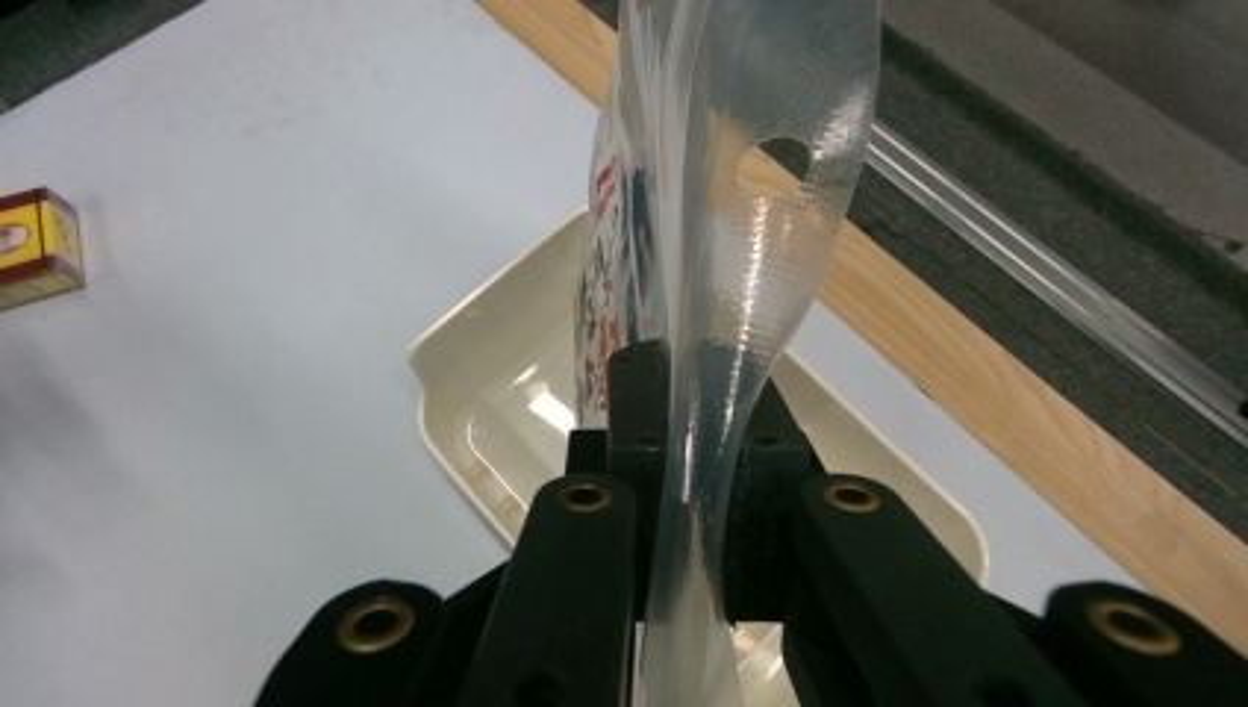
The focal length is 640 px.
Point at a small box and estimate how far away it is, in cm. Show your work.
Location: (39, 248)
Endpoints: (42, 190), (42, 296)
Size in pixels = 296 - 190 = 106 px
True size ≈ 6.3 cm
Distance = focal length · true size / size in pixels = 640 · 6.3 / 106 = 38.0 cm
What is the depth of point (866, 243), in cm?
42.1
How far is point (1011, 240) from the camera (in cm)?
109.2
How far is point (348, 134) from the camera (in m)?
0.422
